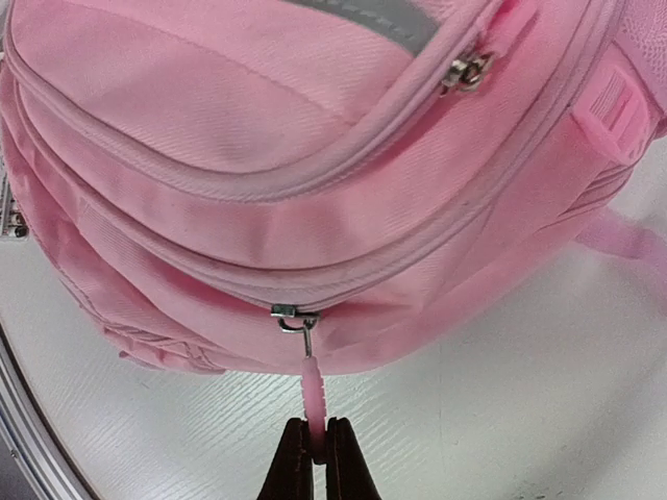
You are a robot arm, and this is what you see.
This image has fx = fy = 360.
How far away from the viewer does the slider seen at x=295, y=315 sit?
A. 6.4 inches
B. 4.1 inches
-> B.
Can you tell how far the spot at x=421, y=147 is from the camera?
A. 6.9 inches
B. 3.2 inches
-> B.
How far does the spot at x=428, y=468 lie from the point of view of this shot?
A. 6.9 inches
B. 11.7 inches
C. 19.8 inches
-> A.
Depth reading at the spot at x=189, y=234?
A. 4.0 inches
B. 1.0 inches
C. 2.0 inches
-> A.
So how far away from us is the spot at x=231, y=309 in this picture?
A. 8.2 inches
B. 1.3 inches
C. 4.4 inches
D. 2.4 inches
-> C.
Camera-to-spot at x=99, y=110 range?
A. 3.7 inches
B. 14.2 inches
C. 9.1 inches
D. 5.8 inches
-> A.
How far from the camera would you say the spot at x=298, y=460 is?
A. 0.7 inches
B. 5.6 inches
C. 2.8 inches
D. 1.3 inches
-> C.
